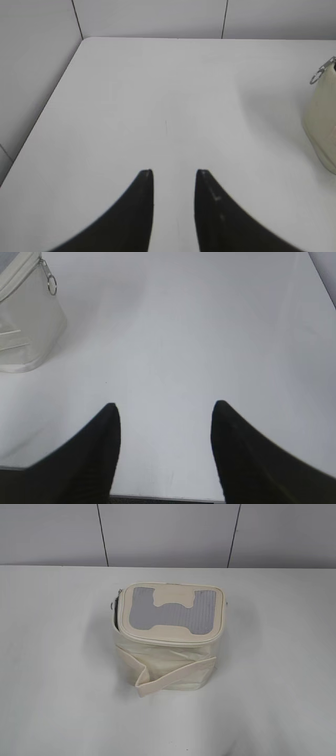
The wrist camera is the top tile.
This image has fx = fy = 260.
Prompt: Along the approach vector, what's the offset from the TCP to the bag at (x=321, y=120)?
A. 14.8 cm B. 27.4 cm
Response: B. 27.4 cm

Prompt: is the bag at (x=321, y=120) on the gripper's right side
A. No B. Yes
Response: B. Yes

